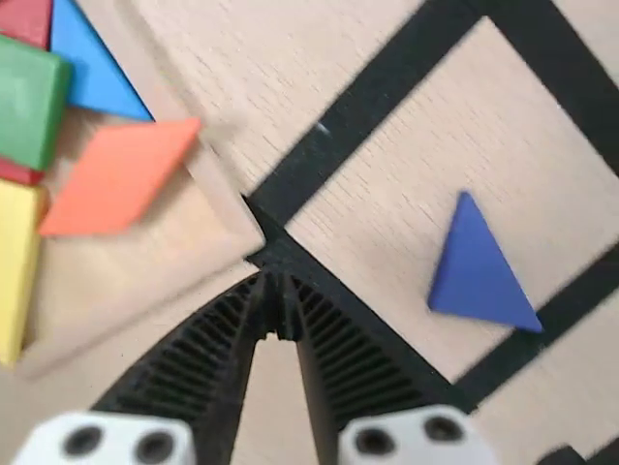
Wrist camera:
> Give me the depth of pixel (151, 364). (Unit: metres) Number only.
0.092
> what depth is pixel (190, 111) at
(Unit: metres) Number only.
0.154
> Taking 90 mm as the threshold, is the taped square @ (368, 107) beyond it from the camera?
yes
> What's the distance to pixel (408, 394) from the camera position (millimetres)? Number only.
86
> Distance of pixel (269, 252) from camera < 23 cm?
yes
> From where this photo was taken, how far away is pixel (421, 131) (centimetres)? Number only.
16.0
